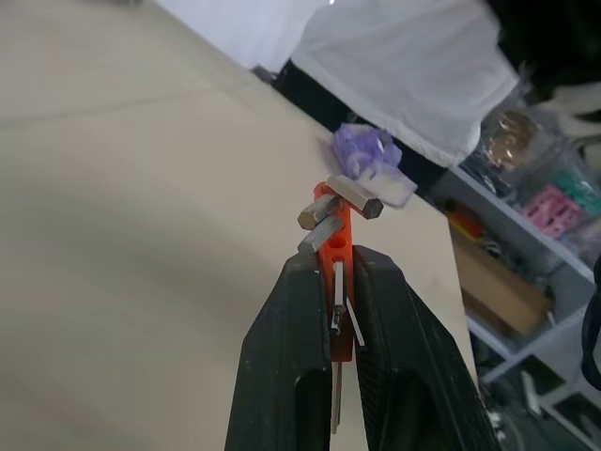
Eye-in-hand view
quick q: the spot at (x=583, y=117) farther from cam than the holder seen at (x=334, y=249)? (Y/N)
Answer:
Y.
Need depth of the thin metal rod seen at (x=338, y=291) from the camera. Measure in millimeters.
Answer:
About 80 millimeters.
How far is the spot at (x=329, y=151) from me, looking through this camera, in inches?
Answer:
About 22.9 inches.
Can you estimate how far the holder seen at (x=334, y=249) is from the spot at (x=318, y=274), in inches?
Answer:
About 0.7 inches.
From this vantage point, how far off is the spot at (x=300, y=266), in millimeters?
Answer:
About 78 millimeters.
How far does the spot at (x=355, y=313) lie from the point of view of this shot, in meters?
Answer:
About 0.081 meters.
